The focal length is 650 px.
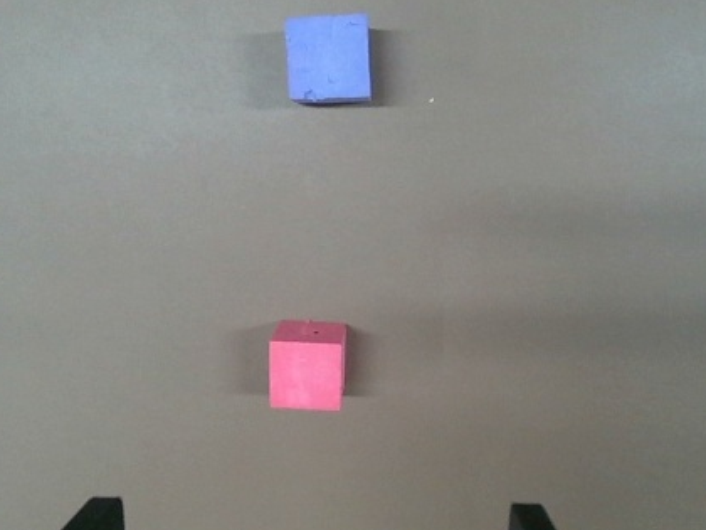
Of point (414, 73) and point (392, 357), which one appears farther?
point (392, 357)

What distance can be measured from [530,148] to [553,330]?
16.1 cm

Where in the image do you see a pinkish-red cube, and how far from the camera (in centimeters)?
[310,365], 53.7 centimeters

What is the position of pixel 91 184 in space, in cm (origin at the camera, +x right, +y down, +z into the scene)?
(-22.7, -7.0, 56.9)

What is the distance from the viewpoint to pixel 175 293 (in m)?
0.585

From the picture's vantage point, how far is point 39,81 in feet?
1.817

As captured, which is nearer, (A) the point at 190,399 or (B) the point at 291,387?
(B) the point at 291,387

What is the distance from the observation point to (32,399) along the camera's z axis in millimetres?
609

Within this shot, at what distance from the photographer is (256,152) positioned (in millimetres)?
559

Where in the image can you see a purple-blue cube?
(328, 59)

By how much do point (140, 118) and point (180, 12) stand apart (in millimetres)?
93

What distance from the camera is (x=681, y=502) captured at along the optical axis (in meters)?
0.605

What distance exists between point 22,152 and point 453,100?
14.59 inches

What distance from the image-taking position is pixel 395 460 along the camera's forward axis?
60.8cm

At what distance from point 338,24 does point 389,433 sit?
1.169 ft

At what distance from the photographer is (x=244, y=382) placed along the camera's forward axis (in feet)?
1.963

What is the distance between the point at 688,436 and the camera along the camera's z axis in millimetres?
592

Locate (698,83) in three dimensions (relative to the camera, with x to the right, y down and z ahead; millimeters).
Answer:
(283, -149, 535)
